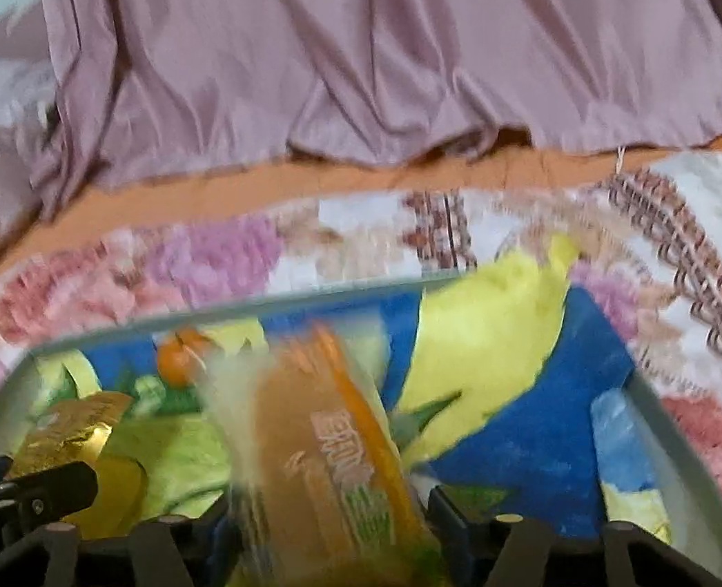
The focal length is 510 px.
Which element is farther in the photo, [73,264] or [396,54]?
[396,54]

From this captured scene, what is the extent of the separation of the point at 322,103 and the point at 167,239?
0.32m

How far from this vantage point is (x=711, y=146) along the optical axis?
1.700 ft

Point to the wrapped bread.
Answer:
(328, 480)

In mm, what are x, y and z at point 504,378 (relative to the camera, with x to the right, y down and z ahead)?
(75, 42, 255)

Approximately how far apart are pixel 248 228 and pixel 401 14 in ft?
1.35

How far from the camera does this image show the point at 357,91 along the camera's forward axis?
62.1 cm

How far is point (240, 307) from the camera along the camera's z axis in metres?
0.30

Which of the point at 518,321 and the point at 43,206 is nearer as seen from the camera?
the point at 518,321

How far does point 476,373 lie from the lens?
0.26 m

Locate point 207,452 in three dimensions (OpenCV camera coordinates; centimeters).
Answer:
(-7.6, 7.8, 23.7)

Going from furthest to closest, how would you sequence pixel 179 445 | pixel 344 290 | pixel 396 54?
pixel 396 54, pixel 344 290, pixel 179 445

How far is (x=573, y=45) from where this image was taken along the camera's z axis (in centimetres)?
60.8

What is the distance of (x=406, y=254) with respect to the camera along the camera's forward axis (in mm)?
349

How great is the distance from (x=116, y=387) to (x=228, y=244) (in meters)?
0.15

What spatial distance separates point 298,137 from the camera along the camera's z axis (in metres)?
0.61

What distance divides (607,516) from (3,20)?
56.29 inches

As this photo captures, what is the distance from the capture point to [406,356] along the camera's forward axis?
0.29m
